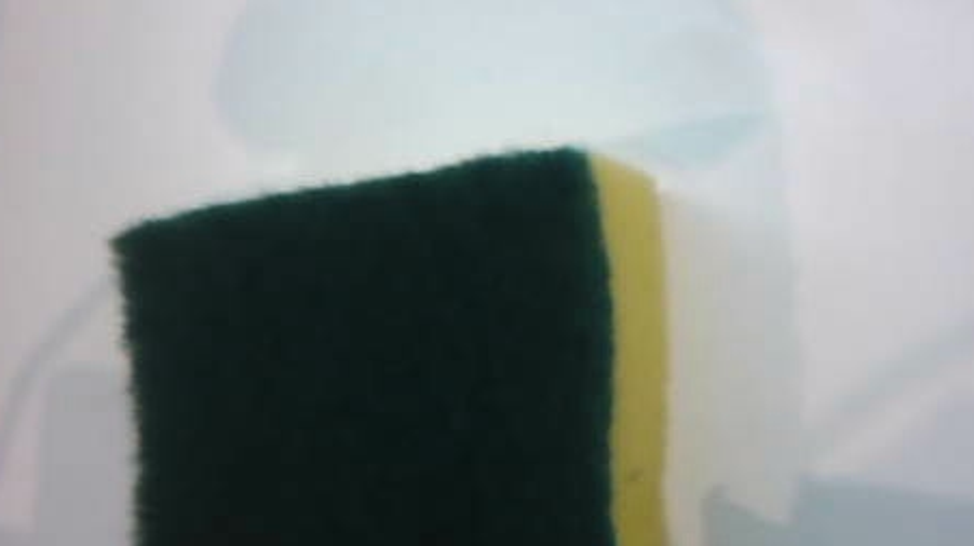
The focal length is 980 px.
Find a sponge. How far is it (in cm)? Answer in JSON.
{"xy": [398, 378], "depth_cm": 11.8}
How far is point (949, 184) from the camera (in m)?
0.12
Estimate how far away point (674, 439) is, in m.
0.13
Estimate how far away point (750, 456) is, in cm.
12.7
